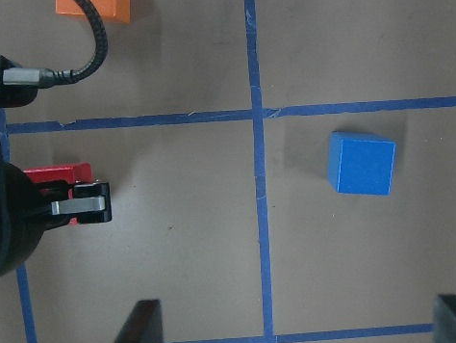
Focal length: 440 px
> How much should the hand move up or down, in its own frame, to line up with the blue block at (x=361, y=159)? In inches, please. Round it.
Up: 1 in.
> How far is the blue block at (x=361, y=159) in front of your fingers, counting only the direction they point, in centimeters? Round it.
23 cm.
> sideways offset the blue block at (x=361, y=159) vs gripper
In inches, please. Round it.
Right: 3 in.
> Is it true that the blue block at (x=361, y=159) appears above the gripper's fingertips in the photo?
Yes.
